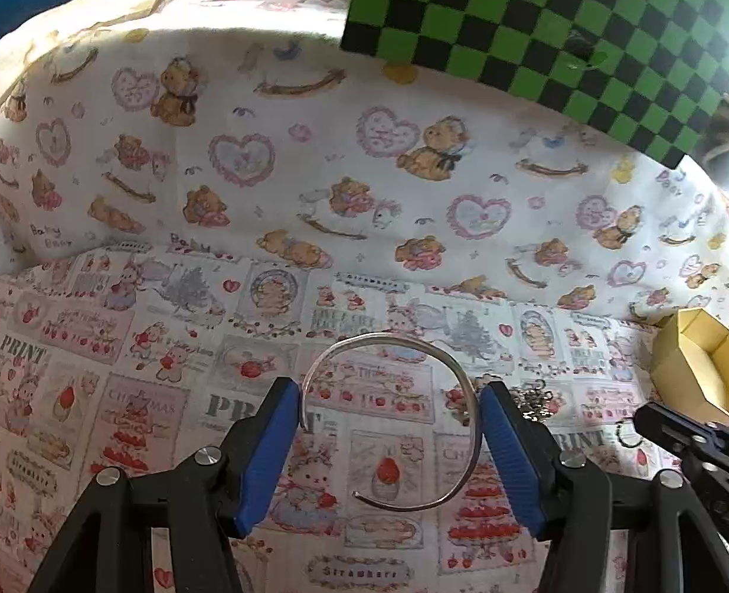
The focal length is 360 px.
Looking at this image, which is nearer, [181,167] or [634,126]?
[634,126]

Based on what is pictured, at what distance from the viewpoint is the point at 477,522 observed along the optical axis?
0.471 ft

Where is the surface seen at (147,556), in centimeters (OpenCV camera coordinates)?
(-4.9, 5.7, 5.4)

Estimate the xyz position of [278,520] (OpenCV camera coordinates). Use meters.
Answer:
(-0.038, 0.094, 0.129)

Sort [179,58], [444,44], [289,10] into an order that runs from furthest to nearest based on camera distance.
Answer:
[289,10] → [179,58] → [444,44]

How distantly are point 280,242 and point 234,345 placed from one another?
0.223 feet

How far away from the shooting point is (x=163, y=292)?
19.3 centimetres

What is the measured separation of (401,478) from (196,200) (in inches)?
7.19

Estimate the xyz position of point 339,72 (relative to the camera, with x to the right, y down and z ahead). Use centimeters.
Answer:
(-1.2, -9.6, 13.4)

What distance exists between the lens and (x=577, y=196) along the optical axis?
0.568 feet

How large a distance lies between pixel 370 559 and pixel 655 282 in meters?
0.28

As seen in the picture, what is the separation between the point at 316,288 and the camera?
0.705ft

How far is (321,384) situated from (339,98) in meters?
0.13

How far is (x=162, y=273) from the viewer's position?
202 millimetres

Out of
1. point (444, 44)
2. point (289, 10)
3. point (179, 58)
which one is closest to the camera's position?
point (444, 44)

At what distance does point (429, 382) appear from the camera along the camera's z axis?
19.1 centimetres

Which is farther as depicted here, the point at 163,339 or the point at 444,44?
the point at 163,339

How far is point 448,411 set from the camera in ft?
0.59

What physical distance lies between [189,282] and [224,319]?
0.04 metres

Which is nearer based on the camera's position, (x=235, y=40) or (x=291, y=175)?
(x=235, y=40)

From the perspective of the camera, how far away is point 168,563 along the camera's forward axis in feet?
0.35

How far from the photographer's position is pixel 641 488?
5.8 cm

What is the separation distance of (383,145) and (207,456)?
0.15 m
